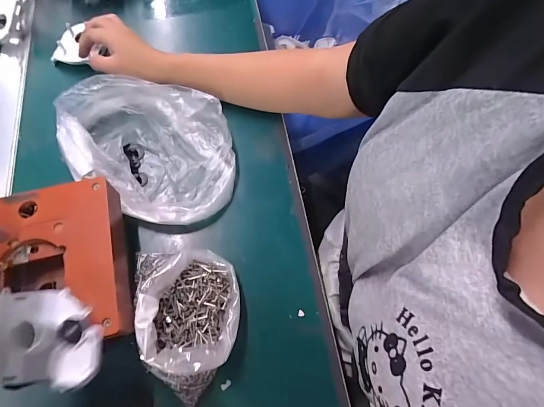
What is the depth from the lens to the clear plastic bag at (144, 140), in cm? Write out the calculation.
Opposite edges: (60, 149), (233, 149)
True size across the line of sight ~ 20.8 cm
Size in the image = 233 - 60 = 173 px
Focal length ~ 330 px
Distance from the camera = focal length * true size / size in the image = 330 * 20.8 / 173 = 39.7 cm
